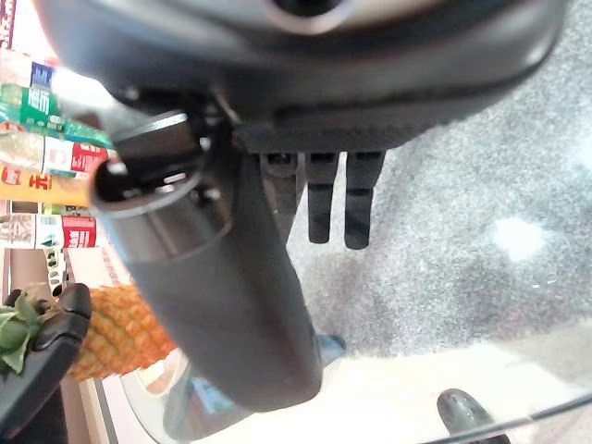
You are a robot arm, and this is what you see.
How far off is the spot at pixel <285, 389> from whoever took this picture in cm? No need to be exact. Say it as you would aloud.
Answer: Eight centimetres.
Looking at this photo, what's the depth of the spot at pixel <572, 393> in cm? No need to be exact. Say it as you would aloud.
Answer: Thirty-two centimetres.
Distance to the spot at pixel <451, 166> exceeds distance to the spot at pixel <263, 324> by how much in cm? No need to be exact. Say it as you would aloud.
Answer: Thirty-five centimetres.
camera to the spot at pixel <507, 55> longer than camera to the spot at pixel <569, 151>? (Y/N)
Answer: N.
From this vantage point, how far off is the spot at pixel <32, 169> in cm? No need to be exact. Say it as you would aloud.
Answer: Thirty-six centimetres.
